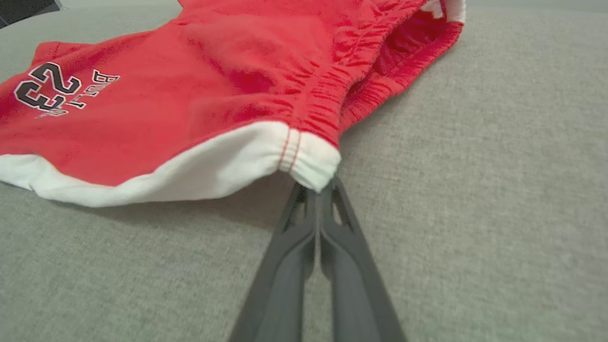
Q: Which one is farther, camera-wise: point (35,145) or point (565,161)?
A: point (35,145)
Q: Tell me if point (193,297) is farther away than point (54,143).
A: No.
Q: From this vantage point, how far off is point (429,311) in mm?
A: 105
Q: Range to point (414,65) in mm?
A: 193
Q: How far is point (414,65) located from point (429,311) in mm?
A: 145
